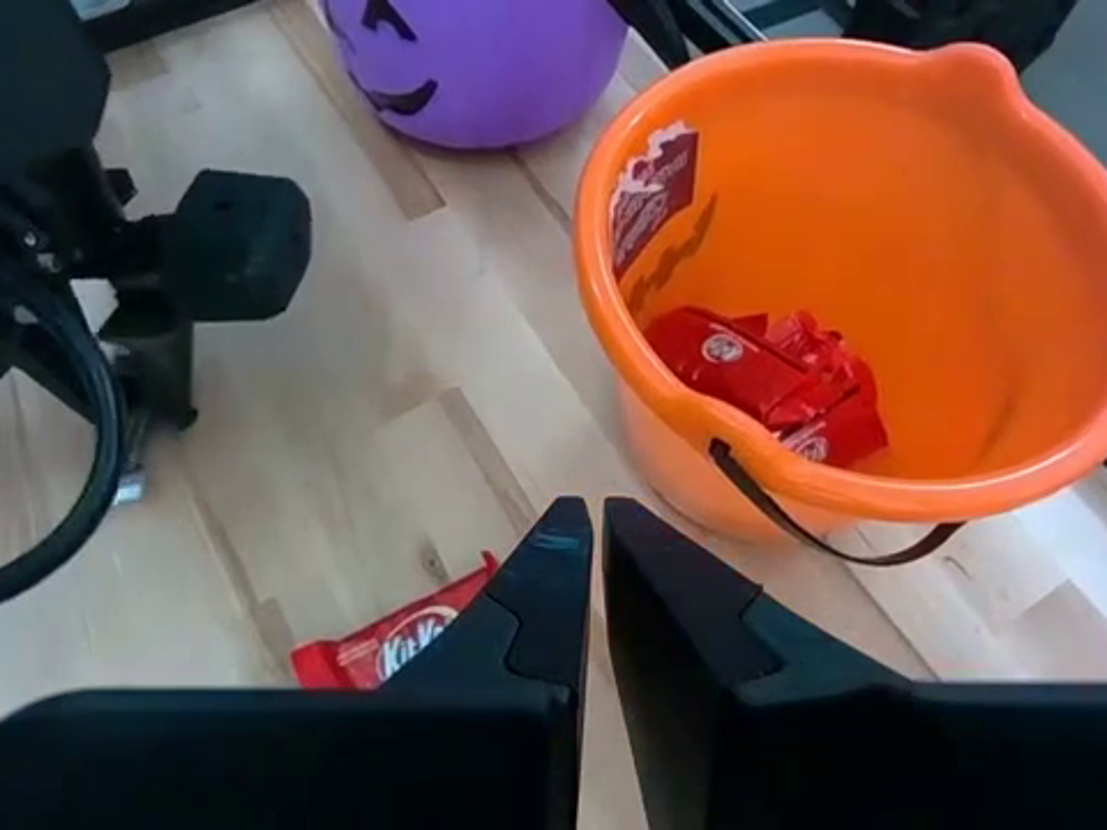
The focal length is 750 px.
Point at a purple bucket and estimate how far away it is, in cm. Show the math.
Location: (483, 72)
Opposite edges: (351, 74), (610, 74)
Span in pixels = 610 - 351 = 259 px
Actual span ≈ 12.6 cm
Depth = focal length * actual span / span in pixels = 750 * 12.6 / 259 = 36.5 cm
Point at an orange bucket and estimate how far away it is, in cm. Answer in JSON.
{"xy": [872, 197], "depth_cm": 28.1}
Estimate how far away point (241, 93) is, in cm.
42.3
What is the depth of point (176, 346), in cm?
28.5
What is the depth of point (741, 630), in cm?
6.8
